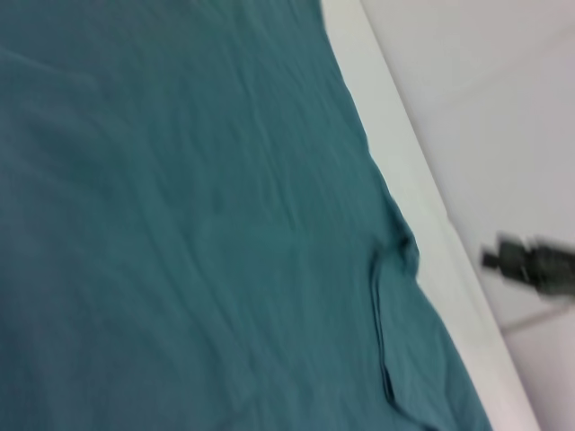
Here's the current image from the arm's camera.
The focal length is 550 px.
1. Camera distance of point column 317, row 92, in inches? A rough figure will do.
about 24 in
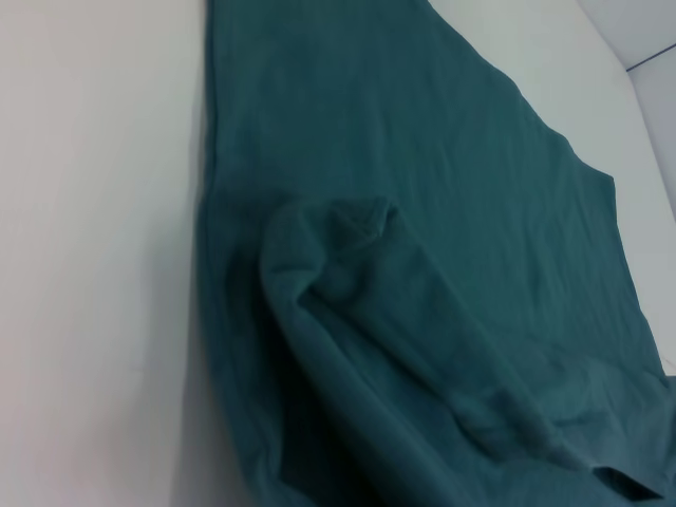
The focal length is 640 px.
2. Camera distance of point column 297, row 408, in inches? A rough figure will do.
about 10 in
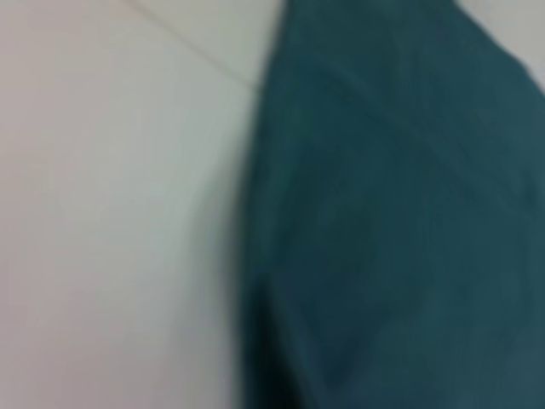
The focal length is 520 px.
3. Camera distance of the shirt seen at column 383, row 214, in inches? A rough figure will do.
about 13 in
